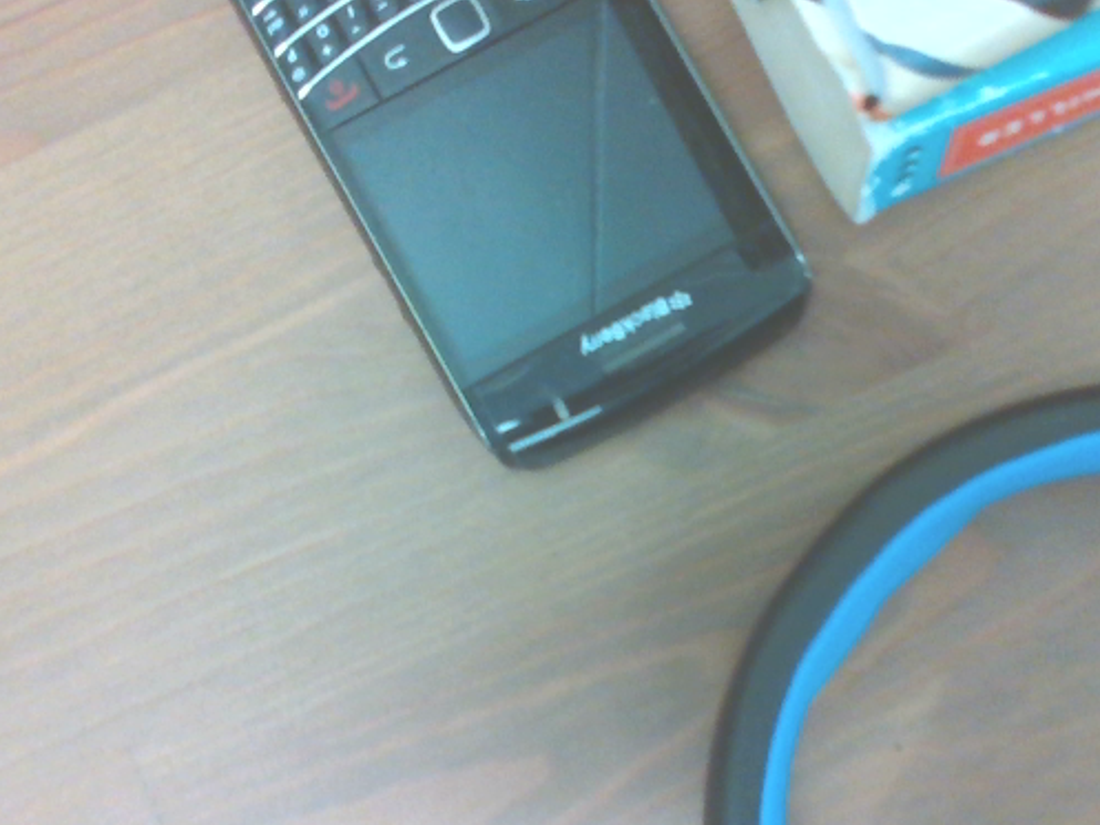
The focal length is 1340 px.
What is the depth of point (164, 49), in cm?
22.1
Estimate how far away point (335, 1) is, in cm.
20.9
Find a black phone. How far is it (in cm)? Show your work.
Location: (532, 184)
Endpoints: (354, 214), (673, 33)
Apparent size = sqrt((673 - 354)^2 + (214 - 33)^2) = 367 px
True size: about 5.7 cm
Depth = focal length * true size / apparent size = 1340 * 5.7 / 367 = 20.8 cm
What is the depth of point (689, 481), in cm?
21.6
